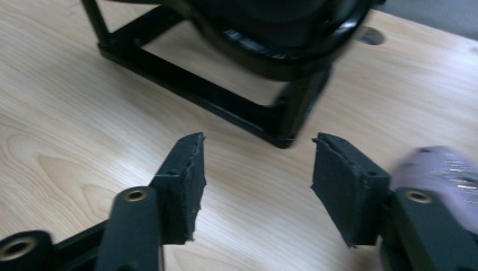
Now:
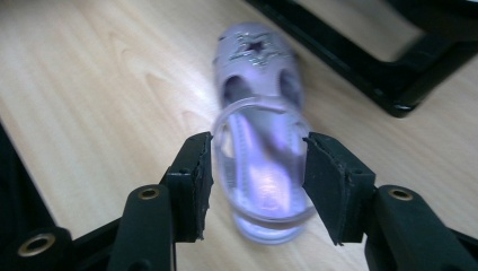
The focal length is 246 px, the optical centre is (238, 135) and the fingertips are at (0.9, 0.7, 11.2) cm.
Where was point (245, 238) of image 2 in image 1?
out of view
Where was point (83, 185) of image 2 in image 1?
out of view
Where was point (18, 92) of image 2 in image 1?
out of view
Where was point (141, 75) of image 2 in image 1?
[32, 158]
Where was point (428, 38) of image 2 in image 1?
[292, 83]
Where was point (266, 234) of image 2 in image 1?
out of view
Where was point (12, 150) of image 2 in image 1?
out of view
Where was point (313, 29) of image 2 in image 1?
[201, 90]
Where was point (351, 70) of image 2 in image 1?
[239, 117]
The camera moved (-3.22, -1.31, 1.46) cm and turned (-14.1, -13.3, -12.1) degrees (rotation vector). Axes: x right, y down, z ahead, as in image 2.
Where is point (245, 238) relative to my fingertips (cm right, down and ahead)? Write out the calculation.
In image 1: out of view, so can't triangulate
Estimated depth ≈ 17.6 cm
Right of the camera = (x − centre x) × depth / focal length = (245 − 238) × 17.6 / 246 = 0.5 cm
Down from the camera = (y − centre y) × depth / focal length = (238 − 135) × 17.6 / 246 = 7.4 cm
Offset = (right, down, depth) − fingertips = (0.5, 7.4, 17.6) − (0.9, 0.7, 11.2) = (-0.4, 6.7, 6.4) cm
Between the fingers? no
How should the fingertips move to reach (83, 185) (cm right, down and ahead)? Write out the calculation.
In image 1: out of view, so can't triangulate
Estimated depth ≈ 19.6 cm
Right of the camera = (x − centre x) × depth / focal length = (83 − 238) × 19.6 / 246 = -12.3 cm
Down from the camera = (y − centre y) × depth / focal length = (185 − 135) × 19.6 / 246 = 4.0 cm
Offset = (right, down, depth) − fingertips = (-12.3, 4.0, 19.6) − (0.9, 0.7, 11.2) = (-13.2, 3.3, 8.4) cm
Between the fingers? no
